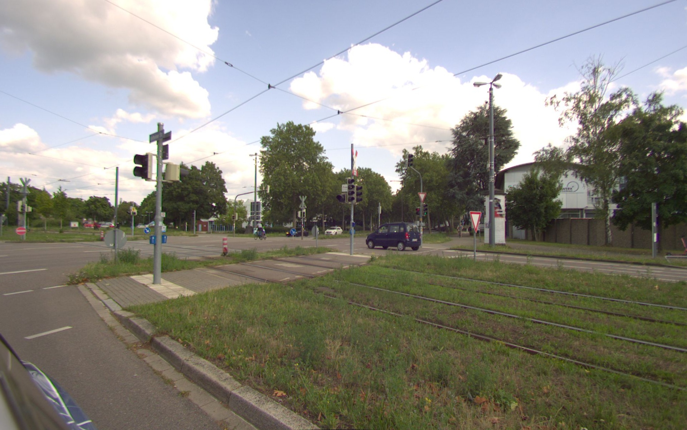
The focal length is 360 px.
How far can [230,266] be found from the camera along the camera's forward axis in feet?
40.9

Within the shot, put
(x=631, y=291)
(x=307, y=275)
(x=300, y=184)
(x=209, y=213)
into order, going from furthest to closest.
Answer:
(x=209, y=213)
(x=300, y=184)
(x=307, y=275)
(x=631, y=291)

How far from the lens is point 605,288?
7.98 metres

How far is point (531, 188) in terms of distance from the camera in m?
34.3

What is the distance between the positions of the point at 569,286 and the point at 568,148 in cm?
2447

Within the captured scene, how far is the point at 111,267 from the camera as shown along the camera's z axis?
32.9ft

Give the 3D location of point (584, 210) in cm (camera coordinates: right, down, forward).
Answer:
(3211, -42, 4644)

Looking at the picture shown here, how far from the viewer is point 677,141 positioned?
64.8 feet

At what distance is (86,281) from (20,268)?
480 centimetres

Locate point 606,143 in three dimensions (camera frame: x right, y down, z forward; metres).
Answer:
(18.79, -4.77, 24.98)

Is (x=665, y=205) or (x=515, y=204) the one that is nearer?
(x=665, y=205)

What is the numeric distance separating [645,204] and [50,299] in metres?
26.8

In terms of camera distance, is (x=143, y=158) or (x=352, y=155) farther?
(x=352, y=155)

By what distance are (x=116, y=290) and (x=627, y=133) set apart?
27.3m

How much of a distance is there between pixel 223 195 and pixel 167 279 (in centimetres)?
6107

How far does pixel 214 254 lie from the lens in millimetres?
17806

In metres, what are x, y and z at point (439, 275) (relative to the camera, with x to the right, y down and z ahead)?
(2.98, 1.74, 10.45)

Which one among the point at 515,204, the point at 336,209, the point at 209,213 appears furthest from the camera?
the point at 336,209

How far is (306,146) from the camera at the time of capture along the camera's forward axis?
57676 millimetres

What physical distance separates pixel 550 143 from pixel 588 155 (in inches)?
111

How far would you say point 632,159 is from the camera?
81.1 feet

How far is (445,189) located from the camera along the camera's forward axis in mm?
57979

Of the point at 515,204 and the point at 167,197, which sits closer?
the point at 515,204
